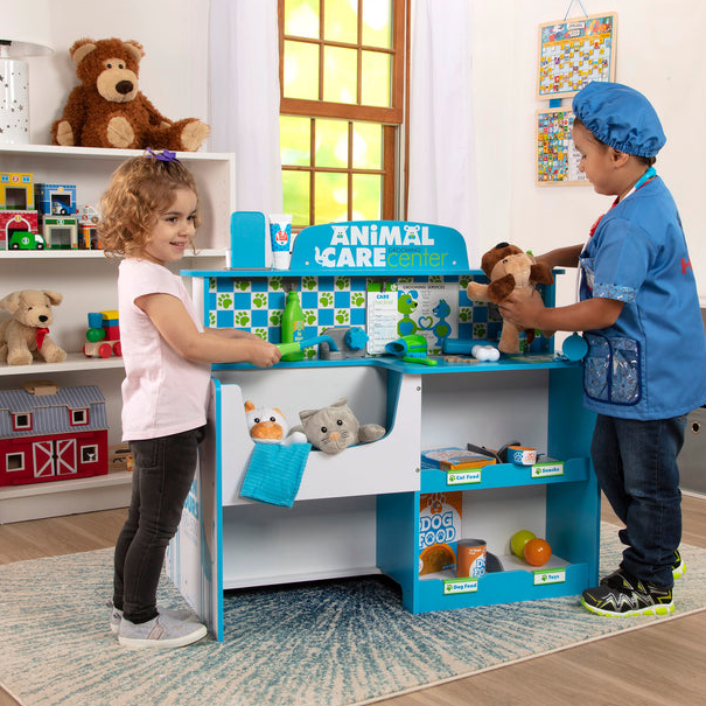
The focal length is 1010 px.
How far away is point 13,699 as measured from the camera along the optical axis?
1824mm

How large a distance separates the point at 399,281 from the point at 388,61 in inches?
85.5

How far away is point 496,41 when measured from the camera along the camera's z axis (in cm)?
448

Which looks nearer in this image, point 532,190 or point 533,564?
point 533,564

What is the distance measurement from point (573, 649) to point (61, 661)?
102 centimetres

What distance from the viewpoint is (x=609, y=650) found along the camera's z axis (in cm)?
205

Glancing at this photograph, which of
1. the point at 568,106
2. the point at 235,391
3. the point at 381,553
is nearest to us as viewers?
the point at 235,391

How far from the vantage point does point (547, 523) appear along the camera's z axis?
2548 millimetres

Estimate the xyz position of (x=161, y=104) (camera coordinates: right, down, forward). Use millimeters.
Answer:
(-669, -870, 3584)

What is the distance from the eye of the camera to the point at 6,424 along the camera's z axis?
3.04m

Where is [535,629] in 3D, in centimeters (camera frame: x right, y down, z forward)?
(39, 59, 215)

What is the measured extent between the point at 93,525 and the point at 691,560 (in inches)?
66.8

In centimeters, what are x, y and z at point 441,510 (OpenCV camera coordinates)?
(21, 38, 241)

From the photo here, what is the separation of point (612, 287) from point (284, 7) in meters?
2.36

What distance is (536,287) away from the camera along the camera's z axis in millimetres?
2368

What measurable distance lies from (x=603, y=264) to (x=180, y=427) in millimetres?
929

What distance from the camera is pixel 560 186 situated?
4322 millimetres

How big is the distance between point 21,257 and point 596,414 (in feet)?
5.69

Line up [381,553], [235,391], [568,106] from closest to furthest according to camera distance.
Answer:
[235,391] → [381,553] → [568,106]

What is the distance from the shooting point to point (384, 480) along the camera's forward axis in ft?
7.12

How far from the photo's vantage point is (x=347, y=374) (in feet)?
7.58

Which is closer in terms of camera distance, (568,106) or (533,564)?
(533,564)

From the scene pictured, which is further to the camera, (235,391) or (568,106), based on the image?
(568,106)
